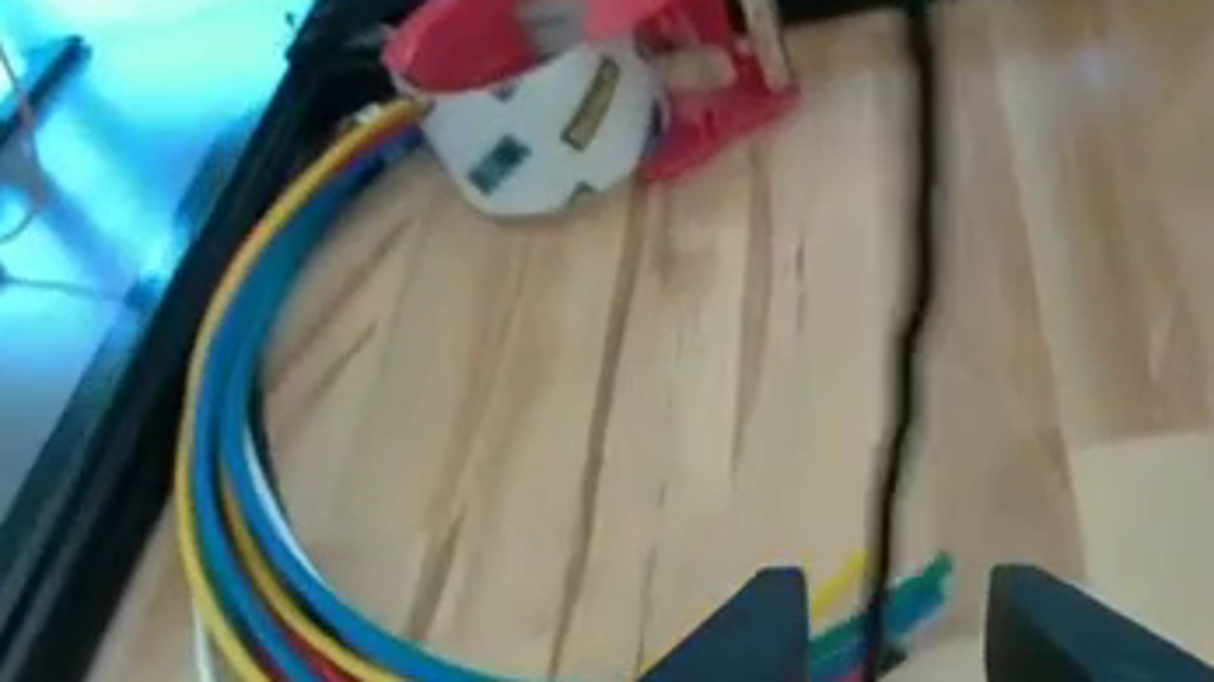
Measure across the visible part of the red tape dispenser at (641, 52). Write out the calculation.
Physical size ≈ 12.1 cm
Endpoints: (430, 114), (776, 14)
Size in pixels = √((776 − 430)² + (114 − 14)²) = 360 px
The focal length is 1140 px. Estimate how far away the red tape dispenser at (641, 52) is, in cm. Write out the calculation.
Depth = focal length × physical size ÷ size in pixels = 1140 × 12.1 ÷ 360 = 38.3 cm
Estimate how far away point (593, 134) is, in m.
0.384
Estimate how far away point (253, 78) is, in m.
2.422
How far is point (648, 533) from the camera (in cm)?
30.3
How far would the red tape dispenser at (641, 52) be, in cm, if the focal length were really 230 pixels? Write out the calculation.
Depth = focal length × physical size ÷ size in pixels = 230 × 12.1 ÷ 360 = 7.7 cm
